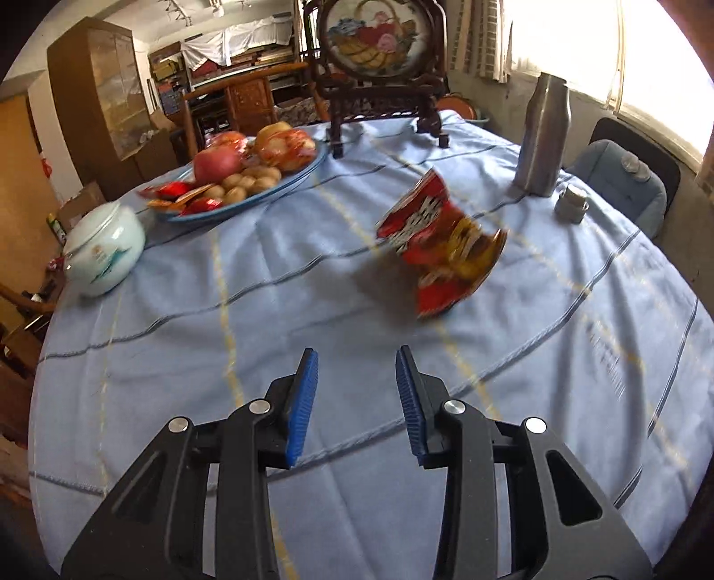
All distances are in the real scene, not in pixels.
The distance of the spot at pixel x=204, y=401 from the spot at pixel x=247, y=168 is about 0.34 metres.
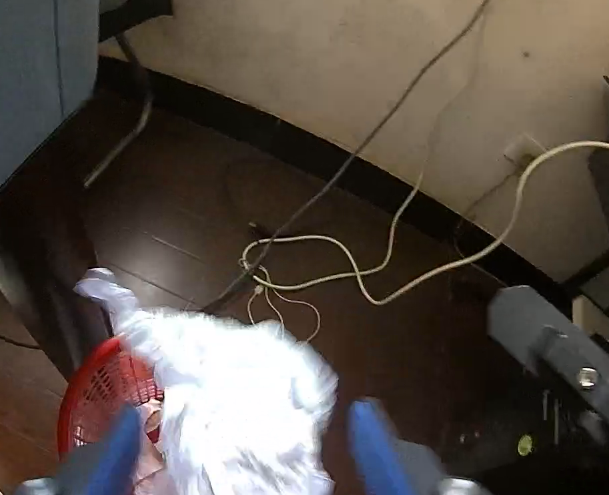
The distance of the spot at pixel x=480, y=312 from the spot at pixel x=294, y=15 is about 0.88 metres.
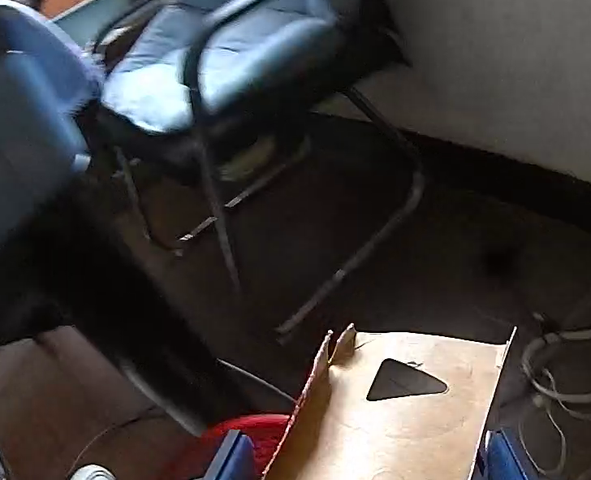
The distance of the spot at pixel x=328, y=428 from the spot at pixel x=265, y=252 is about 1.04 metres.
